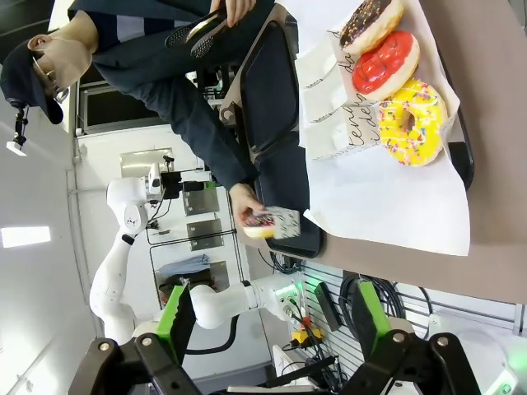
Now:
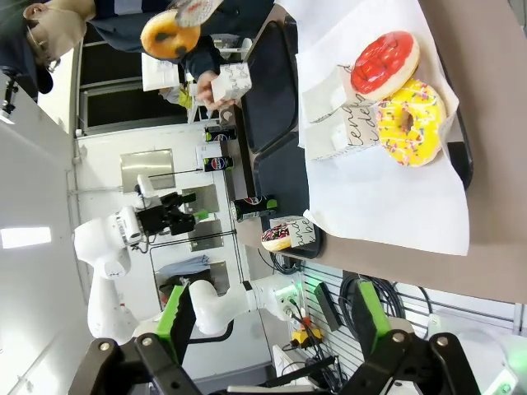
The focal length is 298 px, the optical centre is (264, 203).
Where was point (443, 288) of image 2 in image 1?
[443, 288]
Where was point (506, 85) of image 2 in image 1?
[508, 85]
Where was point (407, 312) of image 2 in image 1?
[407, 312]
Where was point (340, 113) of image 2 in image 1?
[341, 112]
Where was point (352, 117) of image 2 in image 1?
[353, 116]
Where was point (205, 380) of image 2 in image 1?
[205, 380]
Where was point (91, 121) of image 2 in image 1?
[91, 120]
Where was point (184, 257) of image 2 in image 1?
[183, 257]
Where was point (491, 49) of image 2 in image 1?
[492, 49]
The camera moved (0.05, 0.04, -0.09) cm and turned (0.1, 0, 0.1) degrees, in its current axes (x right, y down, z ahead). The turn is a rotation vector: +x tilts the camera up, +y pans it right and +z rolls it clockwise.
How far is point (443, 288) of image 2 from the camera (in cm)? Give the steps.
Match in image 1: (443, 288)
Lens distortion: too large to triangulate
Estimated depth: about 30.2 cm
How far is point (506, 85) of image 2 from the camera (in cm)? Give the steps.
Match in image 1: (508, 85)
Lens distortion: too large to triangulate
Estimated depth: about 19.0 cm
